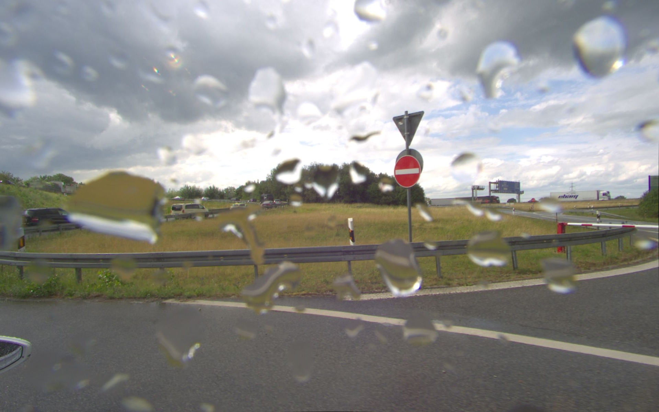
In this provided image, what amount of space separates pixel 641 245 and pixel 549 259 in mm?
6042

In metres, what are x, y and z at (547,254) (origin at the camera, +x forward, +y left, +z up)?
(10.25, -6.61, -1.24)

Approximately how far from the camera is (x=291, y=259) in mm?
6991

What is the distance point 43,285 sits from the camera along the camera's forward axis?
6805mm

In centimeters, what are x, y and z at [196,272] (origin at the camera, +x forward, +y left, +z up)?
(998, 397, -172)

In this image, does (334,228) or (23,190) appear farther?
(23,190)

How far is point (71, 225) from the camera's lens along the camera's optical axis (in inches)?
960

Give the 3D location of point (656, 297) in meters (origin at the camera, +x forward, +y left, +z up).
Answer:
(5.69, -5.52, -1.38)

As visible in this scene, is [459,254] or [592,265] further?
[592,265]

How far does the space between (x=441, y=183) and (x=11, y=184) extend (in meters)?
71.4

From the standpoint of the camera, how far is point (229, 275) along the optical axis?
928 centimetres

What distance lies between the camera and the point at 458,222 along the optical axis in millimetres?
31397

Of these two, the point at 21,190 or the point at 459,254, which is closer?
the point at 459,254

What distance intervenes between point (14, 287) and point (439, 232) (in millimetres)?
24074

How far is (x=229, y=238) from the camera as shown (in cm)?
2478

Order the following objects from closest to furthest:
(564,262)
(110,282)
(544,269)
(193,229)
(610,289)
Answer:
1. (610,289)
2. (110,282)
3. (544,269)
4. (564,262)
5. (193,229)

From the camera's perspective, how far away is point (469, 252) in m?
7.35

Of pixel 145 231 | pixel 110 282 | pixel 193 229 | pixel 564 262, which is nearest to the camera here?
pixel 110 282

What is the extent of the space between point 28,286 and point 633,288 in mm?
11588

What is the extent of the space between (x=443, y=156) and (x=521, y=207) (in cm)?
8340

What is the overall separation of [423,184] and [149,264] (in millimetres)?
6211

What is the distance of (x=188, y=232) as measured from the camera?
26.8 meters

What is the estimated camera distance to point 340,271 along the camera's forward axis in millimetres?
9116
